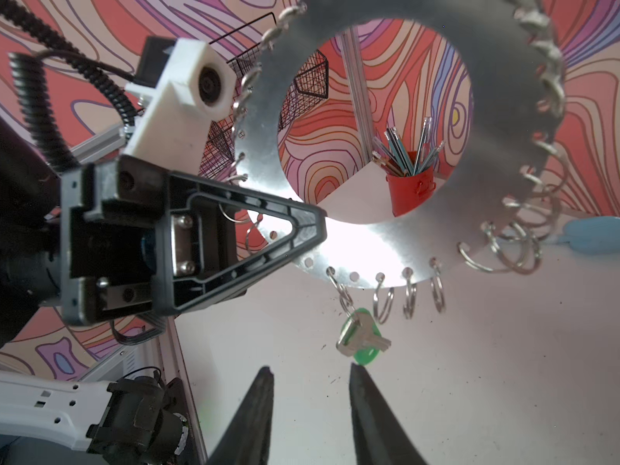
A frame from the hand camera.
[request] Estimate the distance from the camera to the point at (336, 378).
[reply] 41.5 centimeters
[request] Estimate the distance from the camera to the point at (367, 446).
[reply] 6.8 centimeters
[request] Estimate the distance from the camera to the point at (377, 116).
[reply] 76.6 centimeters
[request] Estimate the distance from the camera to the point at (154, 22).
[reply] 45.7 centimeters
